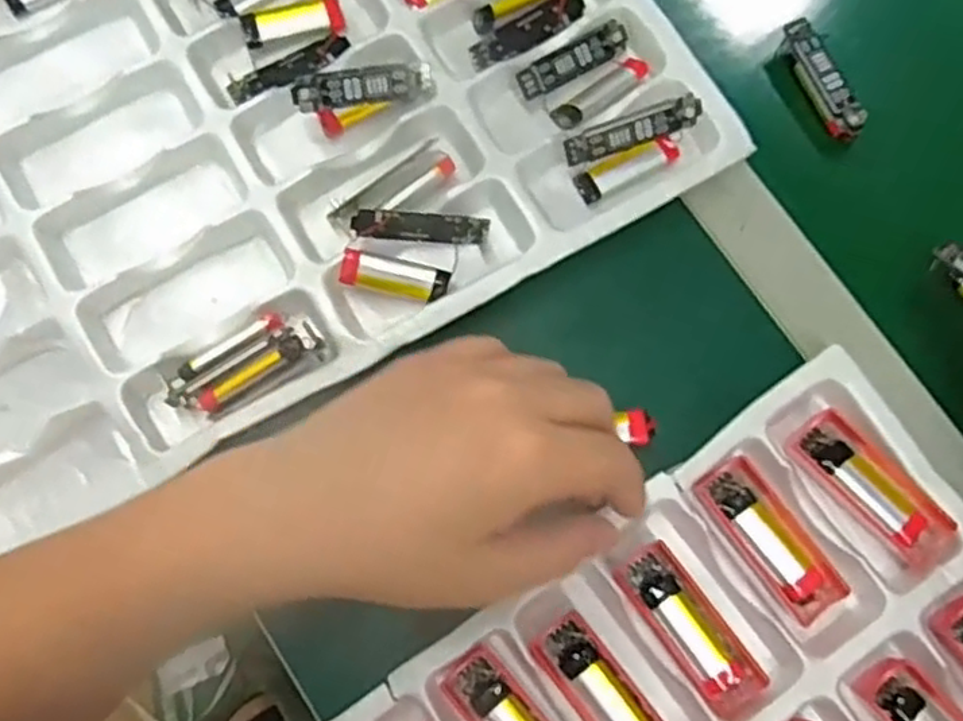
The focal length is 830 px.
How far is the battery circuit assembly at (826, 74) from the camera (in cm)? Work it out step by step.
Edges: (786, 24), (855, 138)
Actual span ~ 7.1 cm
Span in the image = sqrt((855 - 786)**2 + (138 - 24)**2) = 133 px
Distance from the camera = focal length * actual span / span in the image = 830 * 7.1 / 133 = 44.3 cm
